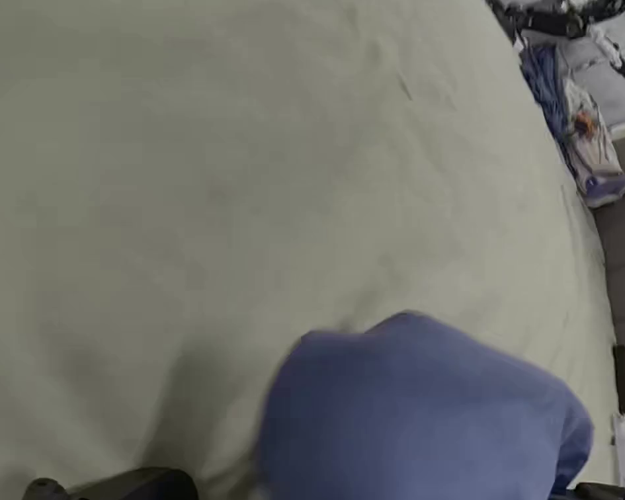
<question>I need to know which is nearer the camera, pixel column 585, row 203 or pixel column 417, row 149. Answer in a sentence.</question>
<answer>That would be pixel column 417, row 149.</answer>
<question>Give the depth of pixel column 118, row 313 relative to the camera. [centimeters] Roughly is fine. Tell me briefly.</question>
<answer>8 cm.</answer>
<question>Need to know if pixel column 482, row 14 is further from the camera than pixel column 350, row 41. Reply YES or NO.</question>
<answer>YES.</answer>
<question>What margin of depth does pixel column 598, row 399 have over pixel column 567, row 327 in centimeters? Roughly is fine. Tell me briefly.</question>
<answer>Around 9 cm, I think.</answer>
